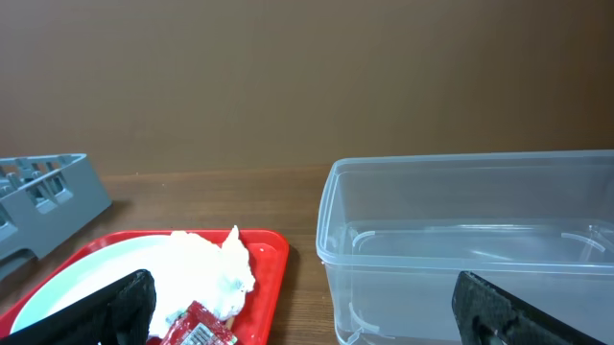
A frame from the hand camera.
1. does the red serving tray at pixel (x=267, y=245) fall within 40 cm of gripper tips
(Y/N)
Y
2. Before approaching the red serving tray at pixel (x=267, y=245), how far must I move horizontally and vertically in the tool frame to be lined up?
left 5.0 cm / down 18.8 cm
